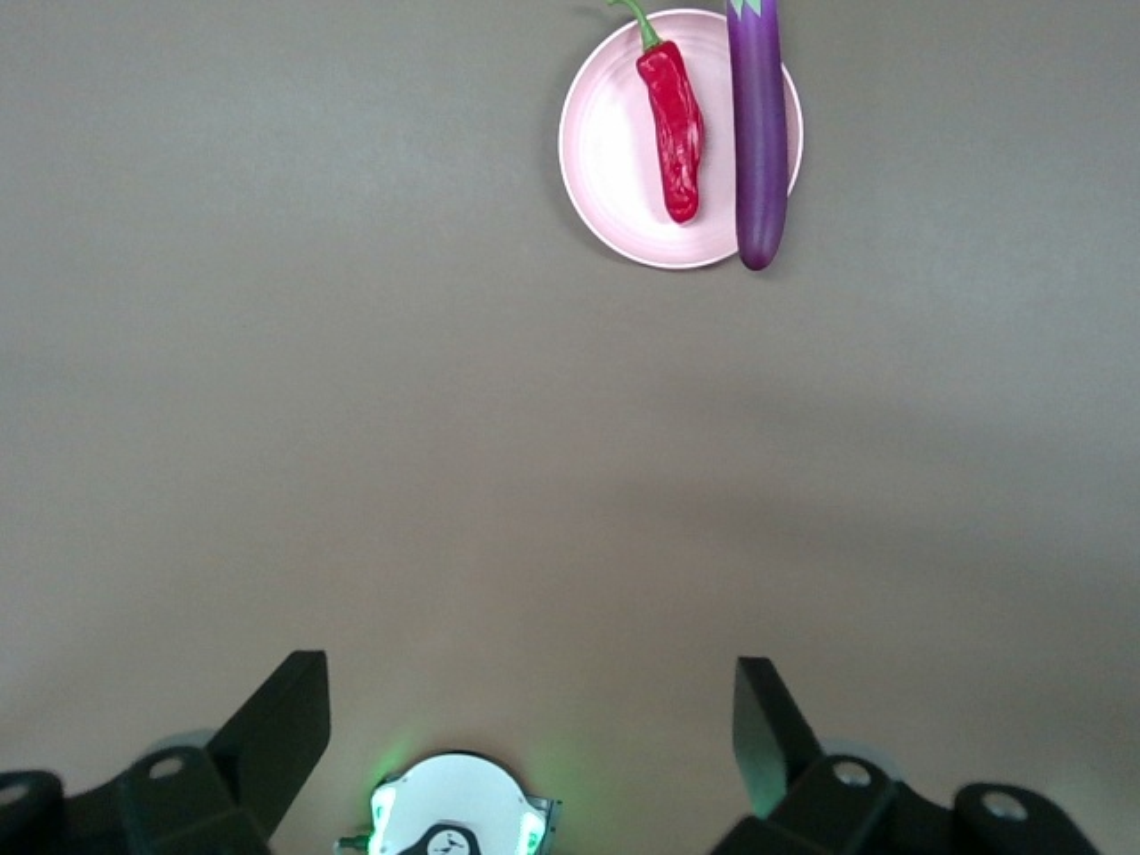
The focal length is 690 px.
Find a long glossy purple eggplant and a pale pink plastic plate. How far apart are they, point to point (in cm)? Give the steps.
Long glossy purple eggplant: at (750, 27), depth ≈ 50.3 cm
Pale pink plastic plate: at (608, 143), depth ≈ 57.9 cm
Offset across the image ≈ 11.5 cm
Depth offset = 57.9 - 50.3 = 7.6 cm
Straight-line distance = √(offset across the image² + depth offset²) = √(11.5² + 7.6²) = 13.8 cm
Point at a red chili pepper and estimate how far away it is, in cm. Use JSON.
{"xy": [679, 120], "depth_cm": 54.1}
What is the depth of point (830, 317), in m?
0.62
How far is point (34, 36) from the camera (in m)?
0.57
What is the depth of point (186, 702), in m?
0.73
